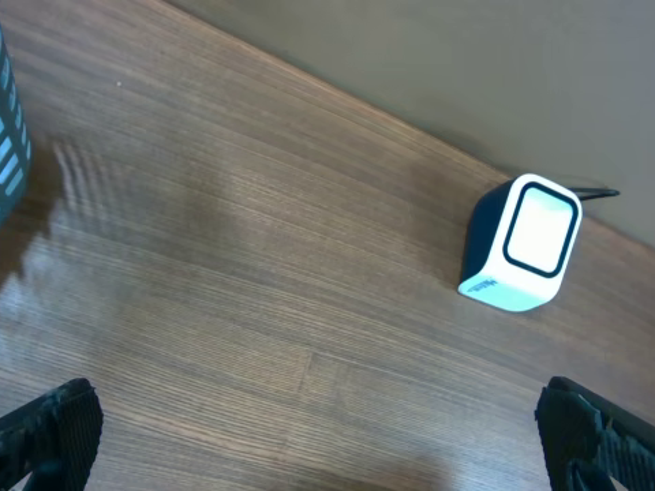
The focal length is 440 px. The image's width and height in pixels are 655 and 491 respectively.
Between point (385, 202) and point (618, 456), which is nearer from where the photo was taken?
point (618, 456)

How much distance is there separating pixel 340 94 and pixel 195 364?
321mm

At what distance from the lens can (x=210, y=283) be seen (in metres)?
0.39

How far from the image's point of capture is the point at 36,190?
35.9cm

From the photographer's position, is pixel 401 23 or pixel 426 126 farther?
pixel 426 126

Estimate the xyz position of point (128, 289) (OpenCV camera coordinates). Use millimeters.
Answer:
(-164, 37, 362)

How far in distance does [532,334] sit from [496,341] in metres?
0.05

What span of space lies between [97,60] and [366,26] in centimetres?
25.4

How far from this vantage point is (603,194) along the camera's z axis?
52.6cm

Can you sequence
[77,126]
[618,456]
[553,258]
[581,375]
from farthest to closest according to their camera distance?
[581,375], [553,258], [77,126], [618,456]

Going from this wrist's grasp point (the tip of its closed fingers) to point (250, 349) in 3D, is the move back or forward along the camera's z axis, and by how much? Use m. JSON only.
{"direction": "forward", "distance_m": 0.288}

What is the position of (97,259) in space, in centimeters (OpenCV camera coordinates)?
(-18.9, 1.2, 36.0)

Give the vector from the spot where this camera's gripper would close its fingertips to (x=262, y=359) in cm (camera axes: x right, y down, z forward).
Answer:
(-5.4, 6.5, 28.9)

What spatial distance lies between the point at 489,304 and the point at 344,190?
201 millimetres

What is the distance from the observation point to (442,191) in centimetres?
50.3

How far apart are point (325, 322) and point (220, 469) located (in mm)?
150

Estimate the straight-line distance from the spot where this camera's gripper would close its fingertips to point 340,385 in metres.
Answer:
0.32

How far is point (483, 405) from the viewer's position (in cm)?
44.6

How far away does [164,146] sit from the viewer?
40.7 cm

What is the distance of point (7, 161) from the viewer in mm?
289

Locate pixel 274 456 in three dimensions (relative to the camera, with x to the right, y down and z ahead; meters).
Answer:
(-0.044, 0.175, 0.365)

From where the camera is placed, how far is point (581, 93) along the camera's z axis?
0.42 metres

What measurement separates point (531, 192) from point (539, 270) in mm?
76

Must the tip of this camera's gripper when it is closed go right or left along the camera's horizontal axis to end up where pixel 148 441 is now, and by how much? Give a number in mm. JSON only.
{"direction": "left", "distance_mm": 136}

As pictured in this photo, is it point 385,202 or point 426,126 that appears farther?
point 426,126

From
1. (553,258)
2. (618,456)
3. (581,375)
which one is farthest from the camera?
(581,375)

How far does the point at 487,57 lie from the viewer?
0.41 m
